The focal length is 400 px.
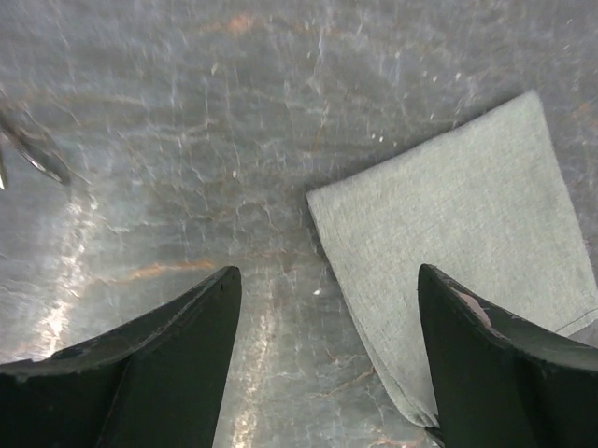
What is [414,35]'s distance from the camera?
0.331m

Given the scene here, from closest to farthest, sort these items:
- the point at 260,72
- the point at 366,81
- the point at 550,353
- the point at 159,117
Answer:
the point at 550,353, the point at 159,117, the point at 260,72, the point at 366,81

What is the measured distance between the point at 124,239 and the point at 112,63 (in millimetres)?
110

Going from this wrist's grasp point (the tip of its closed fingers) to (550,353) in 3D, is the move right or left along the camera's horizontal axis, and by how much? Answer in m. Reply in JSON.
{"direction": "right", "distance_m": 0.035}

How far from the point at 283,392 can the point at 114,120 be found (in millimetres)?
220

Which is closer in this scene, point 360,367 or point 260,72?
point 260,72

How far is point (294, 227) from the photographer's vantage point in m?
0.301

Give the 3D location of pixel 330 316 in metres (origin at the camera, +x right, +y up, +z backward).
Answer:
(0.025, -0.072, -0.312)

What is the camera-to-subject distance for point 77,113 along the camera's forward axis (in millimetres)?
254

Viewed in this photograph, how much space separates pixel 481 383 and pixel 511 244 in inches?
13.10

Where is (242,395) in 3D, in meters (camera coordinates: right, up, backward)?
(-0.040, -0.122, -0.291)

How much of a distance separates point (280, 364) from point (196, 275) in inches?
3.58

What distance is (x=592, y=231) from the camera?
0.413 meters

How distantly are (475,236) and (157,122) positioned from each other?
27.9 cm

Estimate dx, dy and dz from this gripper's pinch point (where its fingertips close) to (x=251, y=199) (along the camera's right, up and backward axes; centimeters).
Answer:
(-4.3, 3.7, -14.1)

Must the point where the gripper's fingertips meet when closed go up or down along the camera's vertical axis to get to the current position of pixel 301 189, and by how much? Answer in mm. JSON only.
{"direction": "up", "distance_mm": 44}

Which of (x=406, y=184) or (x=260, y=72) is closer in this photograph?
(x=260, y=72)

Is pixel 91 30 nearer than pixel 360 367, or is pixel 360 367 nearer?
pixel 91 30

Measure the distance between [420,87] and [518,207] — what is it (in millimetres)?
151

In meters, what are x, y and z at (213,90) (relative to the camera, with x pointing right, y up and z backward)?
(-0.058, 0.091, -0.280)

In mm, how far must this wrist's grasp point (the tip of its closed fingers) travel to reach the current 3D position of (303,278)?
157

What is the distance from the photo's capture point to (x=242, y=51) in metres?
0.286

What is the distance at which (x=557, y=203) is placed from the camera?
0.370 metres

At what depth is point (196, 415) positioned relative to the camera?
103mm

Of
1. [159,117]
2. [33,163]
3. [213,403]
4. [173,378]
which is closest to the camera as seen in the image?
[173,378]

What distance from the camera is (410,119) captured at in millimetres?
333

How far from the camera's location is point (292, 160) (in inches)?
11.78
